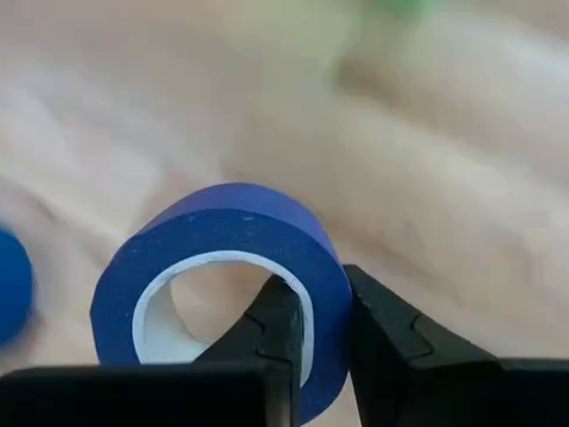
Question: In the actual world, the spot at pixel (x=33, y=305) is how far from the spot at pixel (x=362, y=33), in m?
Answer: It comes to 0.181 m.

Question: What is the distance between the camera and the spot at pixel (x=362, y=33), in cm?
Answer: 14.4 cm or so.

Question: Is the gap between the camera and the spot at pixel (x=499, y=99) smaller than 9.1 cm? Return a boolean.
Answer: false

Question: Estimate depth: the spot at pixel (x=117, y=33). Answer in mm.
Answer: 167 mm, roughly.

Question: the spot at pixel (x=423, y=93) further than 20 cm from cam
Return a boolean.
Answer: false

